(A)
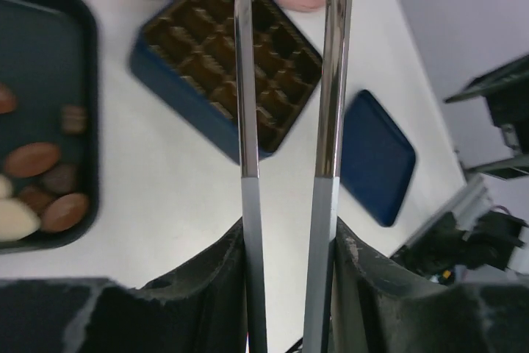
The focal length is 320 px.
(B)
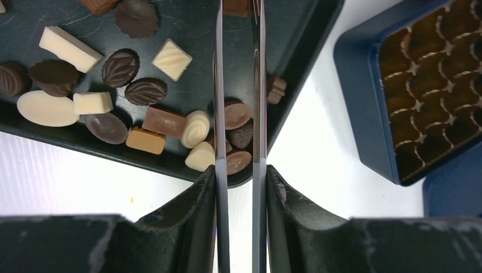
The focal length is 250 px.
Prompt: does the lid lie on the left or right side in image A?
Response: right

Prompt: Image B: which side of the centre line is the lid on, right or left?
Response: right

